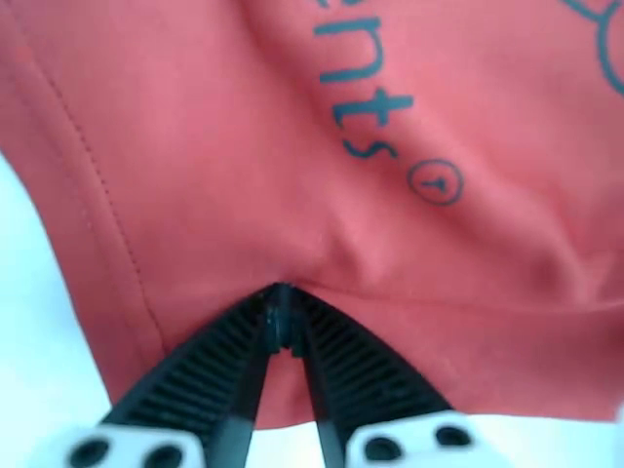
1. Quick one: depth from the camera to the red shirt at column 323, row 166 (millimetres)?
112 millimetres
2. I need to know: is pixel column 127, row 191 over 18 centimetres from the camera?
nope
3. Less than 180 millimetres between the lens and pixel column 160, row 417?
yep
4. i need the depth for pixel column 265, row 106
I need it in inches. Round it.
4 inches
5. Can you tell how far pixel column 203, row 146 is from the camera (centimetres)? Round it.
11 centimetres
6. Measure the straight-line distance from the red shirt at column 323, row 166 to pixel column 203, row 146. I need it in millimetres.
30 millimetres
